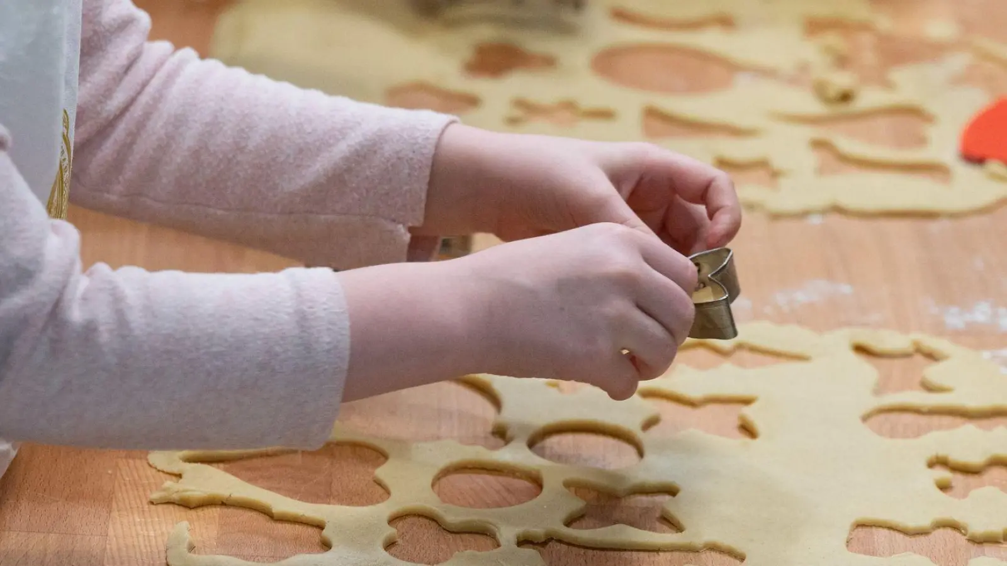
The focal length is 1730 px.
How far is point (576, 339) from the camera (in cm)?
58.2
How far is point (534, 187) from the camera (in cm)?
66.8
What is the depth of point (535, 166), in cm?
66.6
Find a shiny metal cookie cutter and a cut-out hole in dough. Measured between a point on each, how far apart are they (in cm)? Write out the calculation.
Shiny metal cookie cutter: at (715, 295), depth: about 63.1 cm
Cut-out hole in dough: at (316, 475), depth: about 65.9 cm
Offset in the image plane: about 16.4 cm
Depth offset = 65.9 - 63.1 = 2.8 cm
Total distance = sqrt(offset in the image plane^2 + depth offset^2) = sqrt(16.4^2 + 2.8^2) = 16.6 cm
